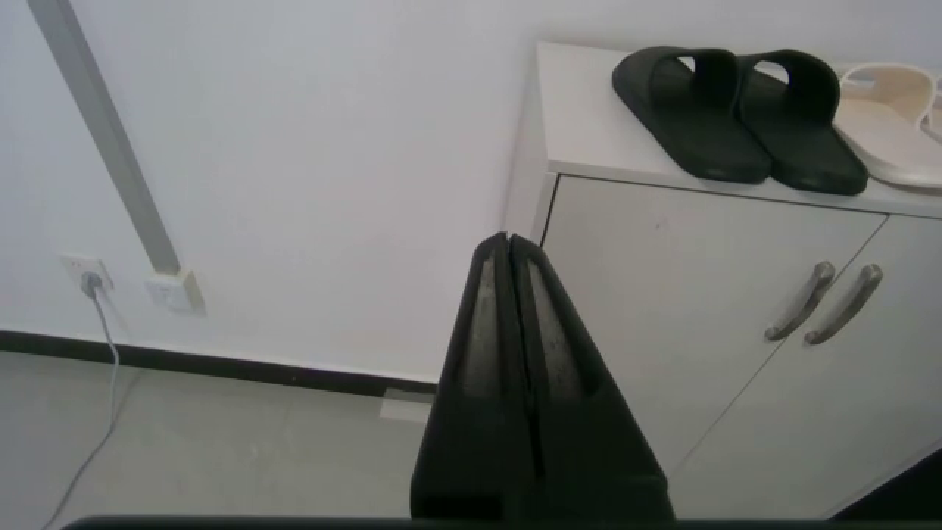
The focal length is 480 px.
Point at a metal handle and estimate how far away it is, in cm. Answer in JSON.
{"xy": [872, 274], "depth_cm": 37.6}
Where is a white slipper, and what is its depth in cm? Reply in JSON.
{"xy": [888, 100], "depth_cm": 44.4}
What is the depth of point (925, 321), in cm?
41.9
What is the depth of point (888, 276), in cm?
38.5
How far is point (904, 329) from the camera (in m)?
0.425
